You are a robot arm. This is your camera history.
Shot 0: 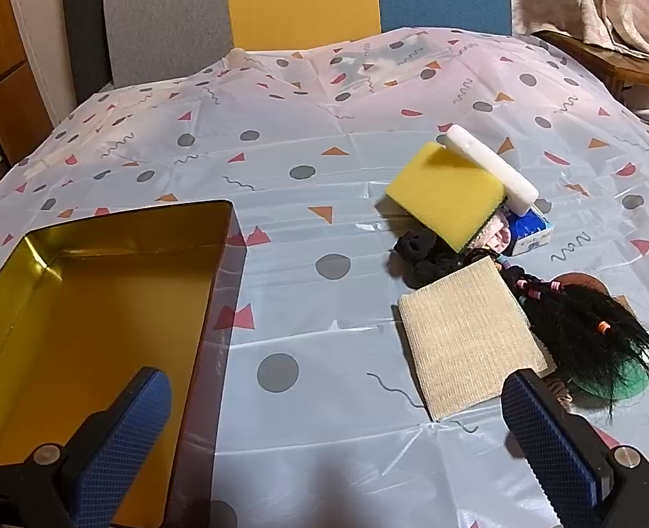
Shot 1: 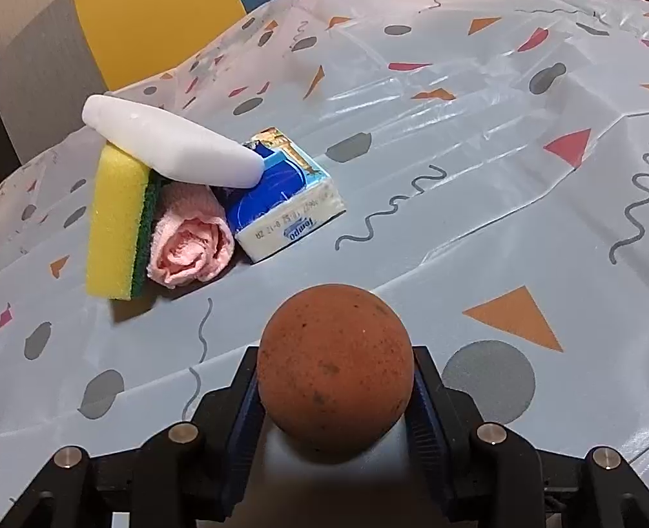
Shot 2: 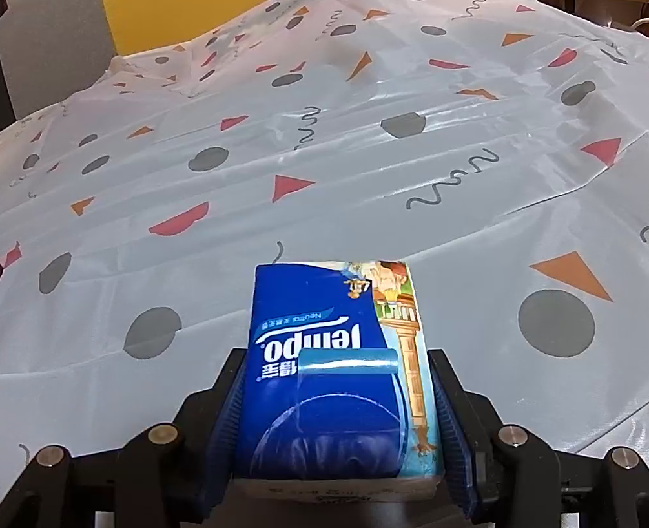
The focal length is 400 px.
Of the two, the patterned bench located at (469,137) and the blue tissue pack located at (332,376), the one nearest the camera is the blue tissue pack.
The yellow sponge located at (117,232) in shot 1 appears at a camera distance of 17 centimetres.
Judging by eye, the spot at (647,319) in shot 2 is 11 centimetres from the camera.
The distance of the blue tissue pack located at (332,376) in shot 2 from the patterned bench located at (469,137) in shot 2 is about 18 centimetres.
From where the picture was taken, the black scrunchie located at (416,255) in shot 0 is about 31 centimetres away.
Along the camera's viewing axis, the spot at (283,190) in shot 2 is 22 centimetres out.
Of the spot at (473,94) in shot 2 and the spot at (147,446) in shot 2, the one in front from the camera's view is the spot at (147,446) in shot 2.
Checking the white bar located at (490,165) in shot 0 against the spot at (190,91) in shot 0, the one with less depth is the white bar located at (490,165) in shot 0.
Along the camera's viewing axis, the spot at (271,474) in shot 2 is 9 centimetres out.
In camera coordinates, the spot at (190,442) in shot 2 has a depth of 8 centimetres.
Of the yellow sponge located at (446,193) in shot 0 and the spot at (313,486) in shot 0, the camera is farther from the yellow sponge located at (446,193) in shot 0.
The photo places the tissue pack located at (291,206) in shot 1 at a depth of 18 centimetres.
